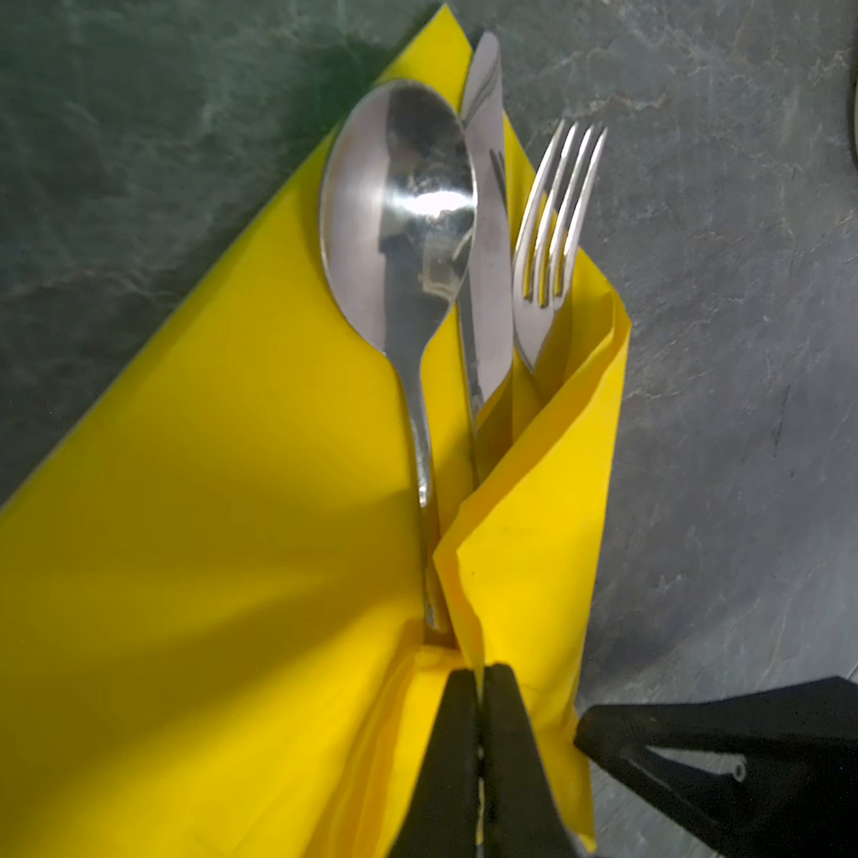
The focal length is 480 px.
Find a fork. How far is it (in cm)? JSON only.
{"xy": [549, 234], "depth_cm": 12.9}
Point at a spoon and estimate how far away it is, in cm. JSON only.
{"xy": [397, 204], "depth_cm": 9.1}
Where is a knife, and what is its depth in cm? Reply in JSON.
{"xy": [487, 290], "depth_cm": 11.7}
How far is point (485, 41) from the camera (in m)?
0.108
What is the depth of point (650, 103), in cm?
14.8
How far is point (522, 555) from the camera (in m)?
0.123
